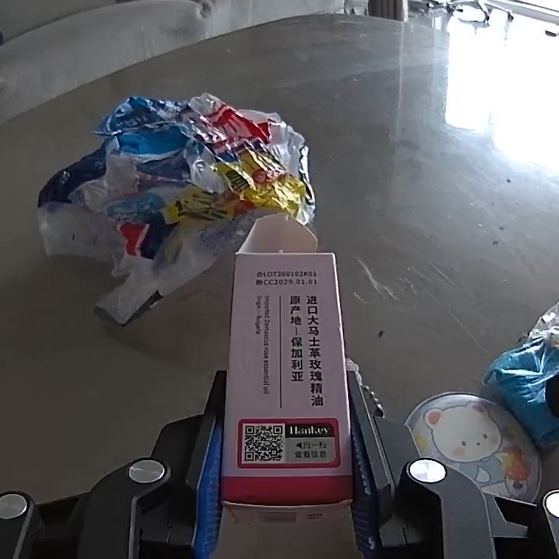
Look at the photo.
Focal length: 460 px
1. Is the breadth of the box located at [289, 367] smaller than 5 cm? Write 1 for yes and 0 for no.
1
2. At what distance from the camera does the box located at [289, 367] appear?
99 mm.
